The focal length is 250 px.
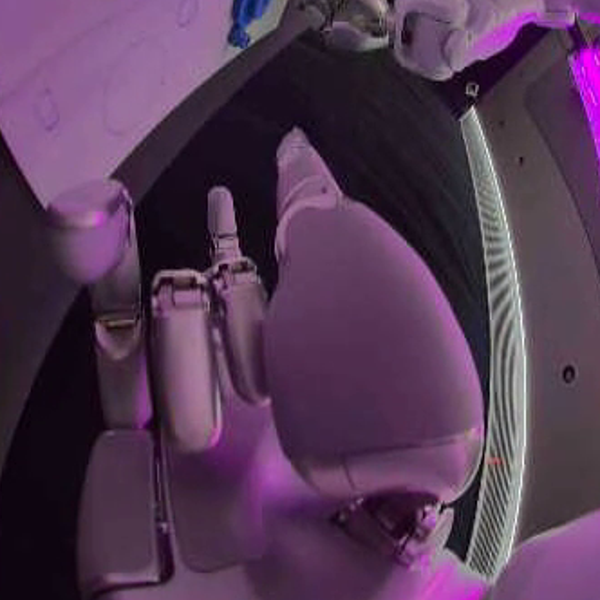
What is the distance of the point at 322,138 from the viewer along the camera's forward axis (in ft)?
2.92

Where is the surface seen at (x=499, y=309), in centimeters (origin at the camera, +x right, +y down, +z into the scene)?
(115.0, 9.5, 115.0)

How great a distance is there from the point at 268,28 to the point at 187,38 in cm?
21.5

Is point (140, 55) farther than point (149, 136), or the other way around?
point (149, 136)

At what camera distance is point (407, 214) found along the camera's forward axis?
103.3 cm

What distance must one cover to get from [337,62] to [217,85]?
1.26 m

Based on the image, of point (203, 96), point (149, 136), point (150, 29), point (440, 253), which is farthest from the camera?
point (440, 253)

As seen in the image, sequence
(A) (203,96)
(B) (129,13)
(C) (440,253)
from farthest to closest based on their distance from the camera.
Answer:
(C) (440,253), (A) (203,96), (B) (129,13)

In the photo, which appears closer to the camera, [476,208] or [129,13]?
[129,13]

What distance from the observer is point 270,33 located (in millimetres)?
302

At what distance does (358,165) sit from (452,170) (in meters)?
1.03

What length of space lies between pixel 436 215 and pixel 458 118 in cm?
176.0

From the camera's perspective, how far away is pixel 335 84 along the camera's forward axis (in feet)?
3.44

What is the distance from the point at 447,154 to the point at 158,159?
6.321 feet

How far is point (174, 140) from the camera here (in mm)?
244

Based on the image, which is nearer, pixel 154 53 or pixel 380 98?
pixel 154 53

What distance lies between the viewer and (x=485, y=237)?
137.7 cm

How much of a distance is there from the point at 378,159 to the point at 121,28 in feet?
3.77

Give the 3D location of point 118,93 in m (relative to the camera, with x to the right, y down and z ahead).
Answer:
(-0.119, -0.104, 0.105)

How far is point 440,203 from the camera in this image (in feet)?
4.00

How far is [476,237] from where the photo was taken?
4.482ft

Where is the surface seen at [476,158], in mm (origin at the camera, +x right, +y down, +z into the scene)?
(1601, -931, 1687)

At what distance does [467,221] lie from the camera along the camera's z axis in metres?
1.35
